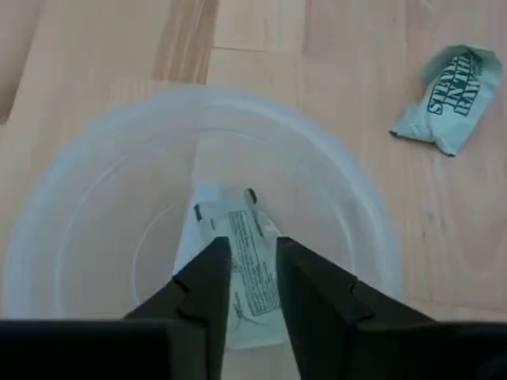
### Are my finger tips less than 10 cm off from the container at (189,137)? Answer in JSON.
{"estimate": true}

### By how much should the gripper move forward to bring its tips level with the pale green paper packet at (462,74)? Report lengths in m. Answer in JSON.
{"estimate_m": 0.057}

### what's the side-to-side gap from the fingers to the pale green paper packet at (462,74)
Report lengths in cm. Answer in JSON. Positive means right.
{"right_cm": 9.3}

